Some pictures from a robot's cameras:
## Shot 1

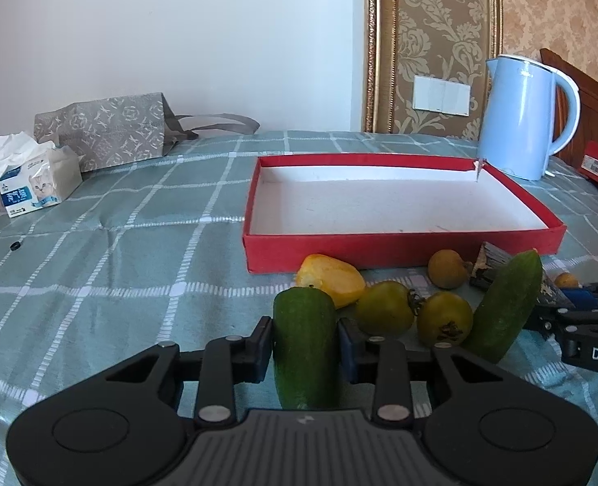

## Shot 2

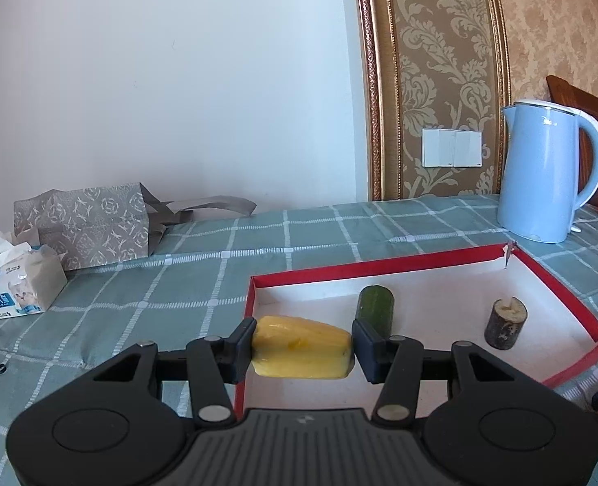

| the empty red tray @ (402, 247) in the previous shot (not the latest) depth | 21.4 centimetres |
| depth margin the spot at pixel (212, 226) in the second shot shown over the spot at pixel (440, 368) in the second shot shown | 44.9 centimetres |
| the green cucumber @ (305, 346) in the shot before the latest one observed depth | 12.5 centimetres |
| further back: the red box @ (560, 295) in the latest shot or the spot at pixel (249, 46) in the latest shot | the spot at pixel (249, 46) in the latest shot |
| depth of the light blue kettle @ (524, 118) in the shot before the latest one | 41.1 centimetres |
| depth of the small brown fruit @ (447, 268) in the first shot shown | 20.2 centimetres |
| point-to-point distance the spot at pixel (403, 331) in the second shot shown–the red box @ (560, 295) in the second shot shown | 18.1 centimetres |
